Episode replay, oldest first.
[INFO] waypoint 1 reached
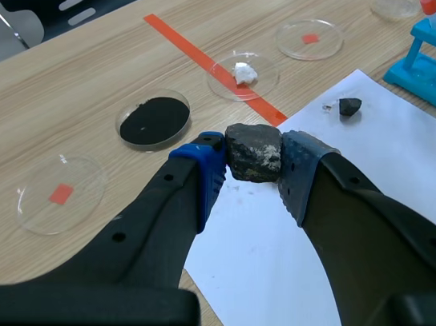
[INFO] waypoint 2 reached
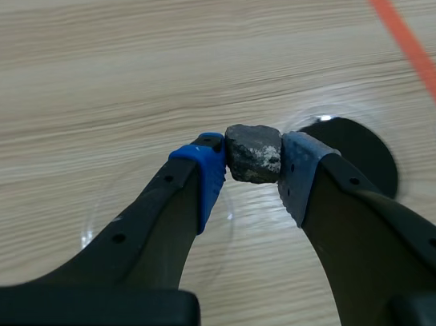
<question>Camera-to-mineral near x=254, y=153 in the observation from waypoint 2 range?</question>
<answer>0.128 m</answer>
